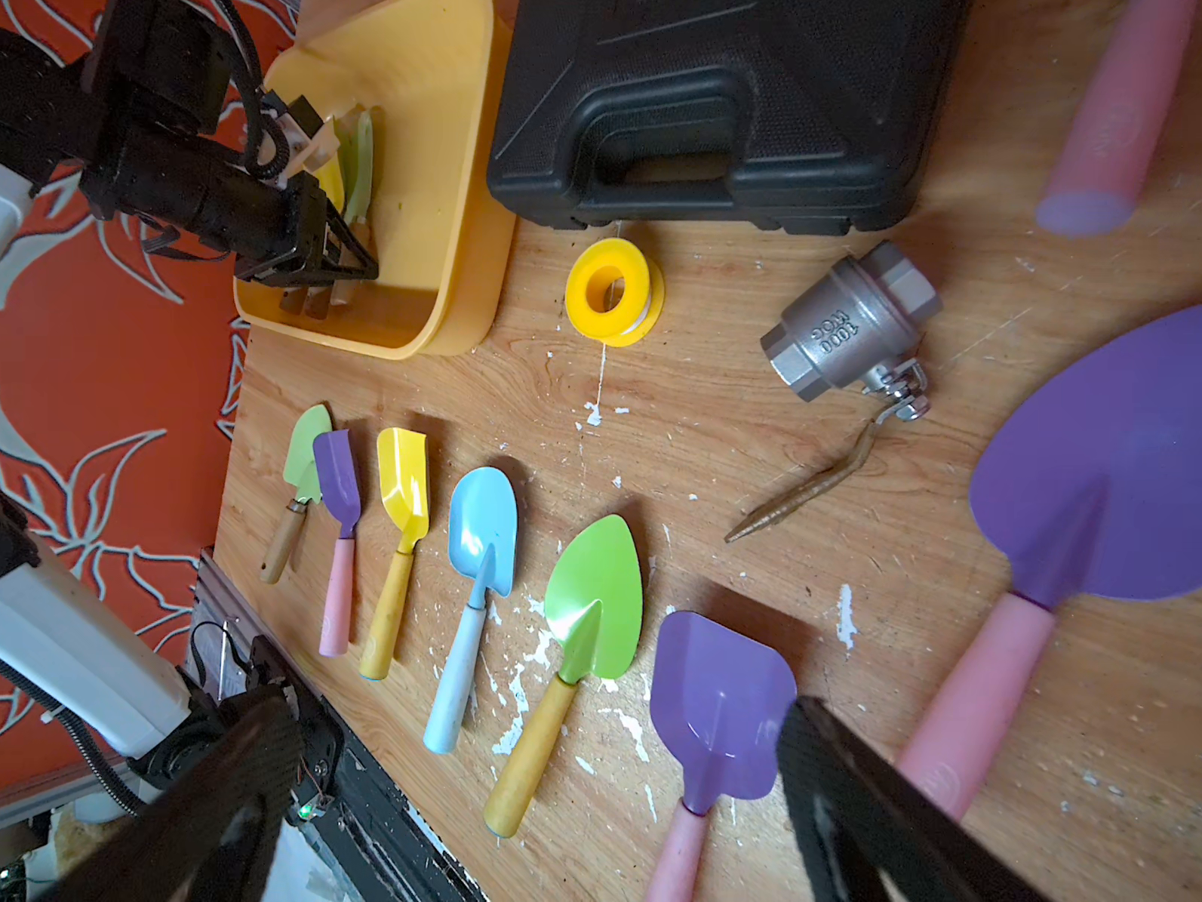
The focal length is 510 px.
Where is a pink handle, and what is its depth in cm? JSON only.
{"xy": [944, 761], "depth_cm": 19.9}
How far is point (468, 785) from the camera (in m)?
0.40
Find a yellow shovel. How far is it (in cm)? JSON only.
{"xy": [401, 444], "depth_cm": 44.0}
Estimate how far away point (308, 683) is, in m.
0.56
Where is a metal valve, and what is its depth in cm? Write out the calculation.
Position in the image: (843, 337)
Edge pixels: (815, 284), (926, 410)
Size in the image = sqrt((926 - 815)^2 + (410 - 284)^2) = 168 px
Real size ≈ 7.0 cm
Depth = focal length * real size / size in the image = 510 * 7.0 / 168 = 21.2 cm
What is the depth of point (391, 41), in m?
0.43
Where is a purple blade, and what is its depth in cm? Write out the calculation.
Position in the image: (723, 689)
Edge pixels: (690, 811), (735, 632)
Size in the image = sqrt((735 - 690)^2 + (811 - 632)^2) = 185 px
Real size ≈ 9.9 cm
Depth = focal length * real size / size in the image = 510 * 9.9 / 185 = 27.3 cm
